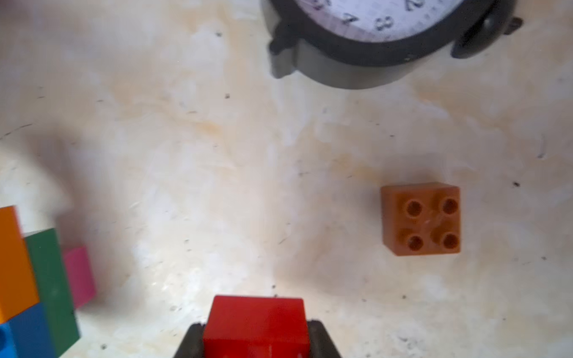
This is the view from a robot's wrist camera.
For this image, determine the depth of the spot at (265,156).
6.6 inches.
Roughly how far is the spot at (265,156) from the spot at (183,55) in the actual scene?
2.9 inches.
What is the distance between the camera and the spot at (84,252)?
6.6 inches.
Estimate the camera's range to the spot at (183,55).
6.4 inches.
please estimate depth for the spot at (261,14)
6.4 inches.
